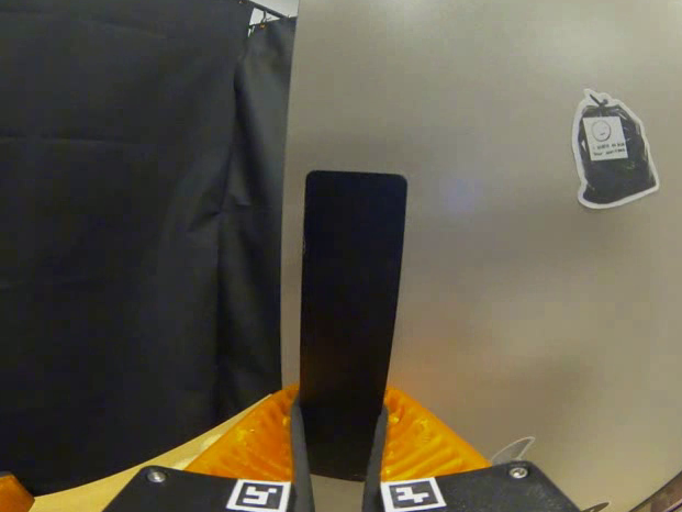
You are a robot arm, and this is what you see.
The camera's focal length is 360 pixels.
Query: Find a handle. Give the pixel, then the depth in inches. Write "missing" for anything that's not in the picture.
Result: [350, 266], 4.7 inches
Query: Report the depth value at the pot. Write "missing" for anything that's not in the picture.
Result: missing
